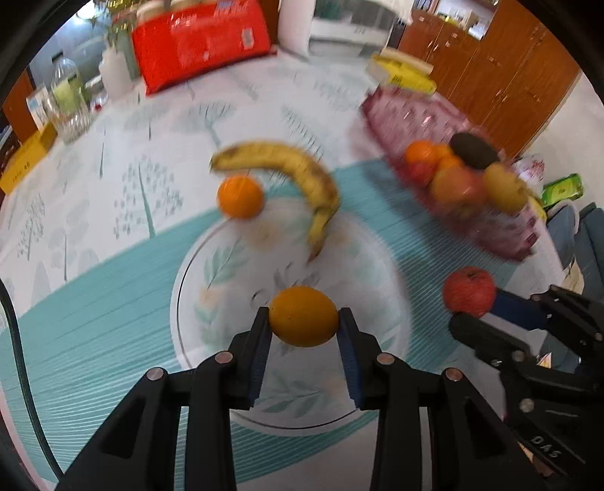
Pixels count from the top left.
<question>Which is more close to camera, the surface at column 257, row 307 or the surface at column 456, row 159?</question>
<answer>The surface at column 257, row 307</answer>
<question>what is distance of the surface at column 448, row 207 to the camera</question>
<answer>20.2cm</answer>
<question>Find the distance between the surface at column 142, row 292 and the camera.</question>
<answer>16.6cm</answer>
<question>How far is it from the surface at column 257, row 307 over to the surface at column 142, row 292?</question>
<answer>10.4cm</answer>
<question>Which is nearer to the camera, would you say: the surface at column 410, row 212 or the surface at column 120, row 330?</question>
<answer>The surface at column 120, row 330</answer>
